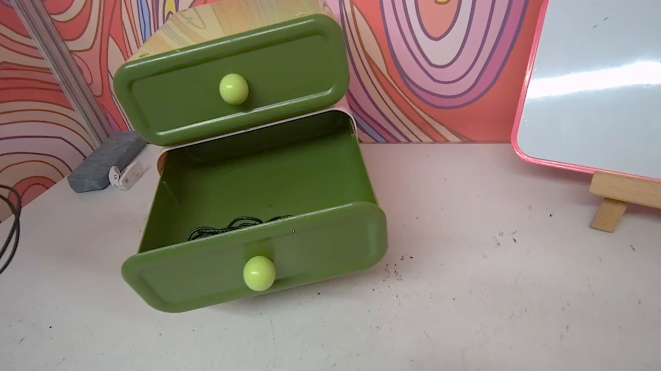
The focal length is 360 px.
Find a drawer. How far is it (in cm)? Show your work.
Position in the image: (287, 57)
Edges: (125, 111), (346, 53)
Span in the image = √((346 - 125)² + (111 - 53)²) = 228 px
Actual span ≈ 20.4 cm
Distance = focal length × actual span / span in the image = 360 × 20.4 / 228 = 32.2 cm
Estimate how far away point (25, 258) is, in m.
0.534
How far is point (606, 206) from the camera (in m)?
0.345
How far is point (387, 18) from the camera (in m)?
0.507
